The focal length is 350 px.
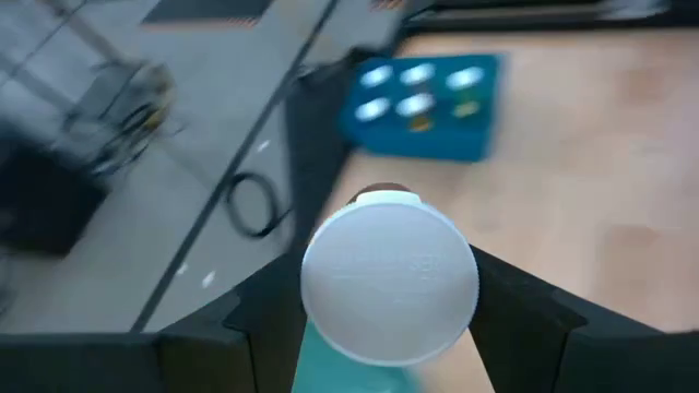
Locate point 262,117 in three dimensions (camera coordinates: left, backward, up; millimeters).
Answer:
(511, -2014, 470)

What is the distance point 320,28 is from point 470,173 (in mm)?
2131

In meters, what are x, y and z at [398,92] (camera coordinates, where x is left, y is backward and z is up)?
(-0.061, -0.468, 0.142)

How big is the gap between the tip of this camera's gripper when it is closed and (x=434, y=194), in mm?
331

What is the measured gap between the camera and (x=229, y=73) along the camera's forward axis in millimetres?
2335

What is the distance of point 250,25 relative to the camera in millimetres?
2561

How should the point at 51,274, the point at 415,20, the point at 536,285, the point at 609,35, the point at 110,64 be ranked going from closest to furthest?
the point at 536,285 < the point at 609,35 < the point at 415,20 < the point at 51,274 < the point at 110,64

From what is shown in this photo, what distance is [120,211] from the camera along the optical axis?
6.715 feet

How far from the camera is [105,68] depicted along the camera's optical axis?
2807mm

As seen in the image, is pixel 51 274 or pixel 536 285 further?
pixel 51 274

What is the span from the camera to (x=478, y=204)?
0.403 metres

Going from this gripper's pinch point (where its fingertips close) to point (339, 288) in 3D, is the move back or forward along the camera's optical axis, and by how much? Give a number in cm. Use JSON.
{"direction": "back", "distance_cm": 2.2}

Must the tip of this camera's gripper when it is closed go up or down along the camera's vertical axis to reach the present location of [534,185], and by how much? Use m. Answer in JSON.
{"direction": "up", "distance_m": 0.035}

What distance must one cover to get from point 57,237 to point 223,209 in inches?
43.57

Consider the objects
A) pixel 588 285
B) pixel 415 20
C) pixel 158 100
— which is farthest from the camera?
pixel 158 100

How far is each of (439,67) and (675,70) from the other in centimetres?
26.5

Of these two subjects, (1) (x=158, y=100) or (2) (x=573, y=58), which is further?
(1) (x=158, y=100)

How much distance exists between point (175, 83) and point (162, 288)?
1568mm

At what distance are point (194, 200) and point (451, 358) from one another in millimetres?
1804

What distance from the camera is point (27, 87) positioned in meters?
2.497

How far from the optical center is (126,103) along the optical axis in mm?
2562

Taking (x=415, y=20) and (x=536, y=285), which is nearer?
(x=536, y=285)

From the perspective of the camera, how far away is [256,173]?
1.813m

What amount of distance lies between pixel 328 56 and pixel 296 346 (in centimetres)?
216.9

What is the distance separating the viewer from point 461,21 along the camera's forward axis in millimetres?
540

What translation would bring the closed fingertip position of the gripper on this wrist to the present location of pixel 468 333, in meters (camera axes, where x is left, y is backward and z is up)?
(-0.102, -0.232, -0.111)

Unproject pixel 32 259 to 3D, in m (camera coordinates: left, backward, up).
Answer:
(1.922, -2.101, -0.357)
